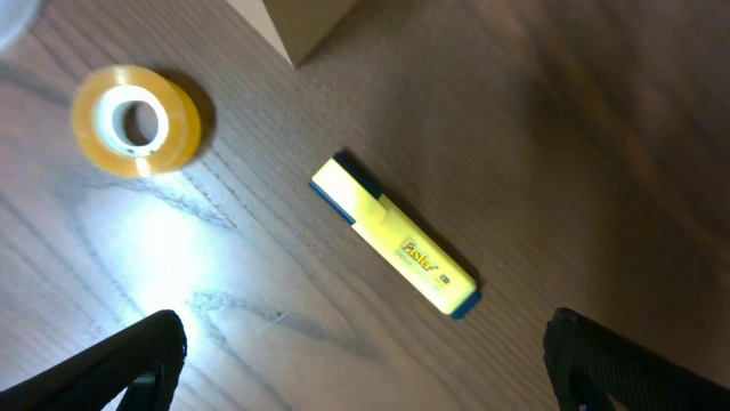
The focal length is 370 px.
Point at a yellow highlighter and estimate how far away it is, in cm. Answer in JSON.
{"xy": [392, 251], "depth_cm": 20.2}
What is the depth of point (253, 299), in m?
0.213
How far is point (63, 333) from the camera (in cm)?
20.8
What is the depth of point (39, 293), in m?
0.204
